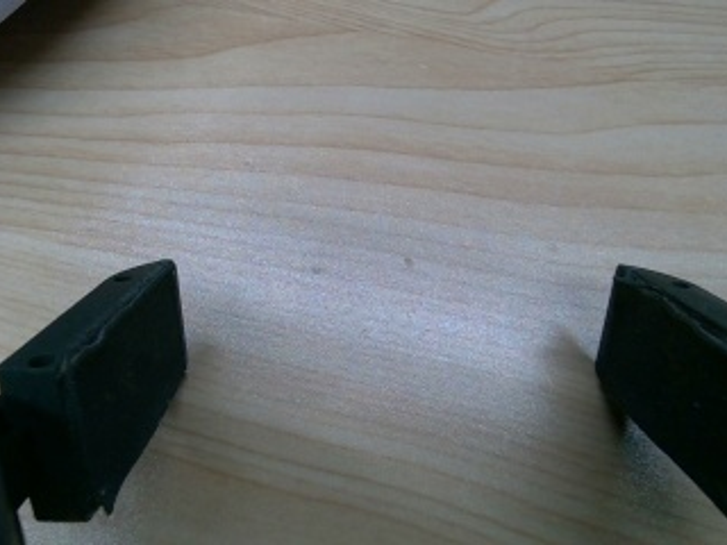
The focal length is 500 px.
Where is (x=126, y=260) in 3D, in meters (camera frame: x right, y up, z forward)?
(-0.053, 0.003, 0.109)

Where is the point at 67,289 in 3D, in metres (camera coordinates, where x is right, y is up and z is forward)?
(-0.065, -0.004, 0.105)

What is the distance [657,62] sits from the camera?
0.141m

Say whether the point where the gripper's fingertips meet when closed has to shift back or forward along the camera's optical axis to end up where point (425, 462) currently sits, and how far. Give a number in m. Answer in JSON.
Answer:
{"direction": "back", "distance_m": 0.021}

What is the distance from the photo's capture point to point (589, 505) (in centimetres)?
8.9

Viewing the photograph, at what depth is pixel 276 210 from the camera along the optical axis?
0.116 metres

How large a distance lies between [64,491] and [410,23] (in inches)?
5.61

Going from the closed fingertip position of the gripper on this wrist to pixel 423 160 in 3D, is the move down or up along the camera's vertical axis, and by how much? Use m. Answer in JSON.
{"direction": "up", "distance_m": 0.034}

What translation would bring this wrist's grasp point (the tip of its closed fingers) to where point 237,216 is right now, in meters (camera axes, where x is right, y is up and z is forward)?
(-0.035, 0.019, 0.002)

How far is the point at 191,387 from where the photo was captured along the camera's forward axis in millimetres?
97

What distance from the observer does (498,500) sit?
89 mm

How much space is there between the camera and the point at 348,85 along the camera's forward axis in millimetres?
134

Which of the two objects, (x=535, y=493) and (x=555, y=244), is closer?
(x=535, y=493)

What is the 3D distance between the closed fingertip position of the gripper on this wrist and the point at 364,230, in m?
0.017

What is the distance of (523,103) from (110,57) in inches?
4.57

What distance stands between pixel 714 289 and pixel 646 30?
84mm

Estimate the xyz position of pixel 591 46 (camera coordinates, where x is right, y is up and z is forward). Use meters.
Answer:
(0.066, 0.065, 0.144)

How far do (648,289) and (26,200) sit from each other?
133 mm

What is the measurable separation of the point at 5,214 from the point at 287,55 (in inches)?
3.28

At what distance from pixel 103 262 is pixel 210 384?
39 mm

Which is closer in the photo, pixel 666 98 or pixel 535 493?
pixel 535 493

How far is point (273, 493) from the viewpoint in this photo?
89mm

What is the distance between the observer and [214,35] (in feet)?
0.467

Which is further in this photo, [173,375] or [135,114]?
[135,114]

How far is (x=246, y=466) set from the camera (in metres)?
0.091

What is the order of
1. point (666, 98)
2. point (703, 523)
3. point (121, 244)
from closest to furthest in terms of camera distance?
1. point (703, 523)
2. point (121, 244)
3. point (666, 98)

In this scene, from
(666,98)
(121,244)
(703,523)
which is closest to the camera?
(703,523)
